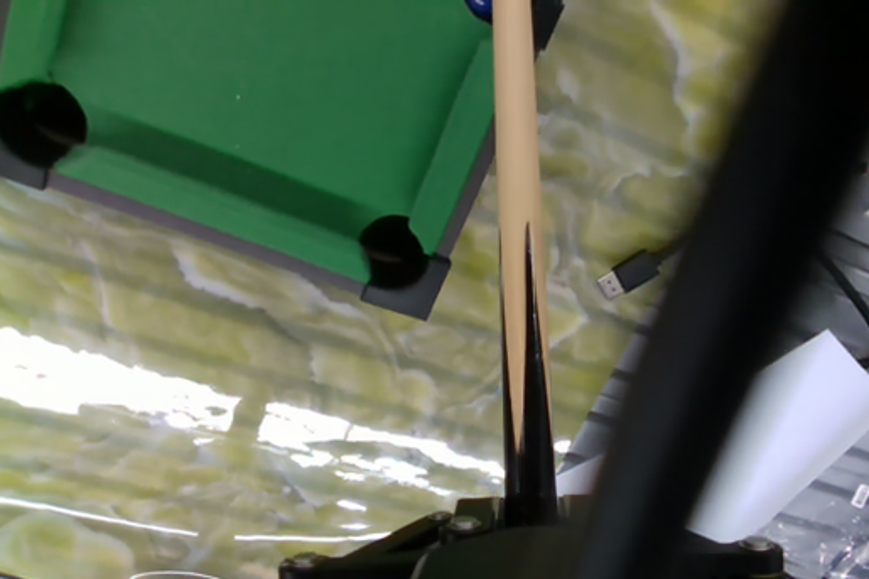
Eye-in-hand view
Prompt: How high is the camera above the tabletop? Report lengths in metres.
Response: Around 0.502 meters

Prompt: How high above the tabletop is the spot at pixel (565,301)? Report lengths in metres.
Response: Around 0.000 meters

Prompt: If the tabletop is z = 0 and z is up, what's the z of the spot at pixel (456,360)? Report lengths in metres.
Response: Around 0.000 meters

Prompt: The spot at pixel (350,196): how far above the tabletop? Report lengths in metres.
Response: Around 0.057 meters

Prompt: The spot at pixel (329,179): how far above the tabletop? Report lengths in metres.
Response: Around 0.057 meters

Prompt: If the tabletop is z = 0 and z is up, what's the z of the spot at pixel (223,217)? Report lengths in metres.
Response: Around 0.065 meters

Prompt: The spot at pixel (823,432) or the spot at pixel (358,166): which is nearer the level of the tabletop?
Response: The spot at pixel (823,432)

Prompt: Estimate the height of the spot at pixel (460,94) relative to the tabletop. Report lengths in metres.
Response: Around 0.067 meters

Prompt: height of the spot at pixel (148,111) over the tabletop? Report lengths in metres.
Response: Around 0.059 meters

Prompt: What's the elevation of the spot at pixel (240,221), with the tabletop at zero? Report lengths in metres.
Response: Around 0.065 meters

